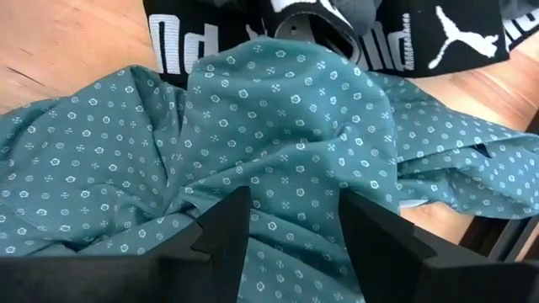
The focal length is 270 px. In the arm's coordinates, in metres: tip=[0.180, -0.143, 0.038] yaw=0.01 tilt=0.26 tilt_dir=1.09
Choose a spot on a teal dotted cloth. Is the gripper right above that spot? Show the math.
Teal dotted cloth: at (252, 134)
Spot straight below the gripper: (297, 199)
Gap right in the picture ≈ -0.018 m
Gap up in the picture ≈ 0.025 m
Picture right, in the arm's axes = (cos(yaw), sin(yaw)) = (cos(0.01), sin(0.01)) = (1.000, 0.010)
Picture up, in the arm's axes = (-sin(yaw), cos(yaw)) = (-0.010, 1.000)
Move = gap right × picture right + gap up × picture up = -0.018 × (1.000, 0.010) + 0.025 × (-0.010, 1.000) = (-0.018, 0.025) m
Target = tip + move = (0.180, -0.143) + (-0.018, 0.025) = (0.162, -0.118) m
Length of the move = √((-0.018)² + 0.025²) = 0.031 m
Lined up (within 0.02 m)? 0.031 ≥ 0.02, so no
